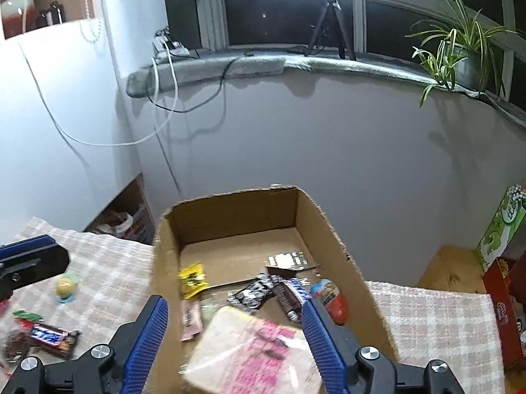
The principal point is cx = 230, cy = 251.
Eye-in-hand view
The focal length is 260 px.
Tell me the coordinates of the yellow candy packet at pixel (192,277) in the camera's frame of reference, where the axes are x right, y down, z forward, in centimeters.

(-4.2, 4.5, 26.8)

Output the position of the bagged bread slice relative to the camera: x, y, z in centimeters, axes x right, y down, z forward.

(1.8, 9.5, 17.1)

